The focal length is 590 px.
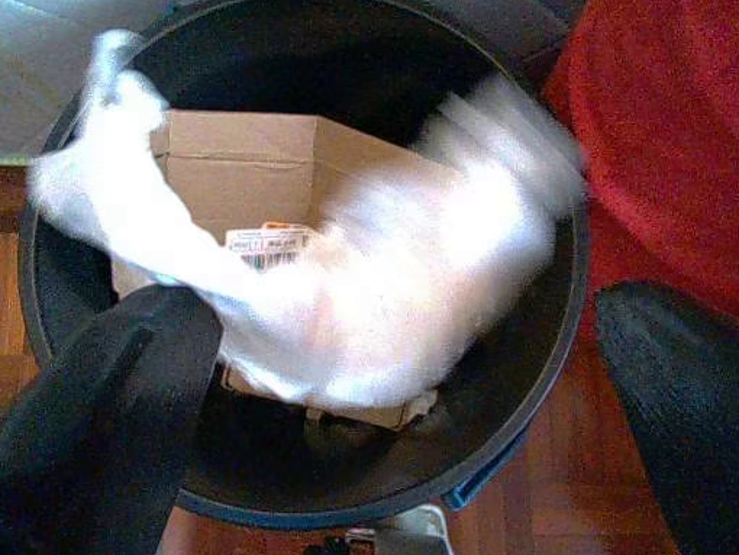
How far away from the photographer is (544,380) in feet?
0.957

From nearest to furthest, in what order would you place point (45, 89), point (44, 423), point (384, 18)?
point (44, 423)
point (384, 18)
point (45, 89)

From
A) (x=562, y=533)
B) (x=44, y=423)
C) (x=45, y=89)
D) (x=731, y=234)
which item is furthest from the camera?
(x=562, y=533)

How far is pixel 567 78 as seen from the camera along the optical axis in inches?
11.81

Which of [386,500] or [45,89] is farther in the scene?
[45,89]

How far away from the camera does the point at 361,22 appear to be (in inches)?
13.58

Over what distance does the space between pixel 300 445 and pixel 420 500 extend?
0.408ft

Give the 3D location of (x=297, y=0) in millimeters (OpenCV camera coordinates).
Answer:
(-41, -158, 332)

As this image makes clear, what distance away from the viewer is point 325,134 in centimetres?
38.0

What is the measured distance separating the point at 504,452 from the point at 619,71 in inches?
7.39

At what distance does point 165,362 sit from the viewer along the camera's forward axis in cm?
8.1

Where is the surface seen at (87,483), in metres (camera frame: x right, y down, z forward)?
(-0.030, 0.022, 0.062)

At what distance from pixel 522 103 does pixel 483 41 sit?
0.042 metres

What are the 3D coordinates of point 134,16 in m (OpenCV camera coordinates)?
(-0.149, -0.166, 0.371)

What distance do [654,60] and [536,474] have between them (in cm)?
45.2

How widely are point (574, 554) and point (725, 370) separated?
1.927ft

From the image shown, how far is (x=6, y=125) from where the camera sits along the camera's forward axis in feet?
1.736

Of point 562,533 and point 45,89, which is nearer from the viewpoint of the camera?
point 45,89

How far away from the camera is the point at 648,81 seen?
0.243 metres

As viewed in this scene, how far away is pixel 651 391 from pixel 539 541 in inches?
22.19

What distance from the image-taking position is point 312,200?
0.398 meters

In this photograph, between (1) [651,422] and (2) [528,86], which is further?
(2) [528,86]

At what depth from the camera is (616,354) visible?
9.4 centimetres
